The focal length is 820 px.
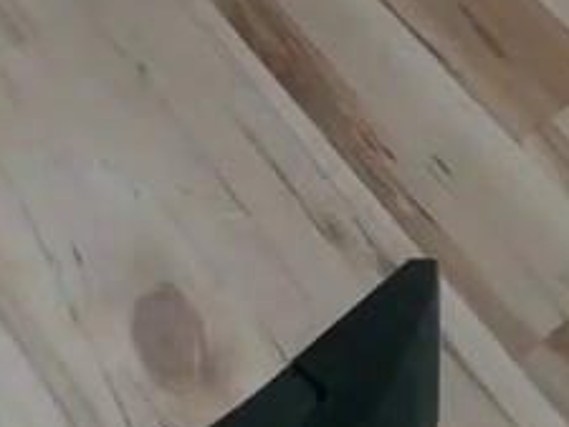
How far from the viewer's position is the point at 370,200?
0.232 metres

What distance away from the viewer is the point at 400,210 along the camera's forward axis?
230 millimetres

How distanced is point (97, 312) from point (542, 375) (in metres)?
0.115

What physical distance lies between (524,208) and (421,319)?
0.496ft

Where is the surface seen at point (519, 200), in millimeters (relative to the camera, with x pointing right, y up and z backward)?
(67, 3, -228)

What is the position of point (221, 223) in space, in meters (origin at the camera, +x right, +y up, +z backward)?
(-0.016, -0.002, -0.233)

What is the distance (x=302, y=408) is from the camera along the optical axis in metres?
0.068

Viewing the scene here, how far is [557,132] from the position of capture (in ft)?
0.774

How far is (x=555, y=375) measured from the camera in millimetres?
206

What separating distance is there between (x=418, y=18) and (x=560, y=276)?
96mm

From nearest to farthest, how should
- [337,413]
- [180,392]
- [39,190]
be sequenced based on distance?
1. [337,413]
2. [180,392]
3. [39,190]

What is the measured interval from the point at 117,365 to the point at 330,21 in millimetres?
120

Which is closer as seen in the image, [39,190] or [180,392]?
[180,392]

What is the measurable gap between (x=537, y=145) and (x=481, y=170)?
0.019m

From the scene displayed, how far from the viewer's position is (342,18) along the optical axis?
10.28 inches

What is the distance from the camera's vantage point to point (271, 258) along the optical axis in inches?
8.96

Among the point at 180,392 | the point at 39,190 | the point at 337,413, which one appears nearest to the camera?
the point at 337,413

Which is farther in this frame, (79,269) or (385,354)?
(79,269)

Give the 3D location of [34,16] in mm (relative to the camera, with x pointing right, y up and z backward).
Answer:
(-76, 62, -270)

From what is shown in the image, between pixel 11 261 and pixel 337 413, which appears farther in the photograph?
pixel 11 261

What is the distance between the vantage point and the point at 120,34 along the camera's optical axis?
0.870 ft

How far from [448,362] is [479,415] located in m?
0.015

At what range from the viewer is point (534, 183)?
0.230 meters
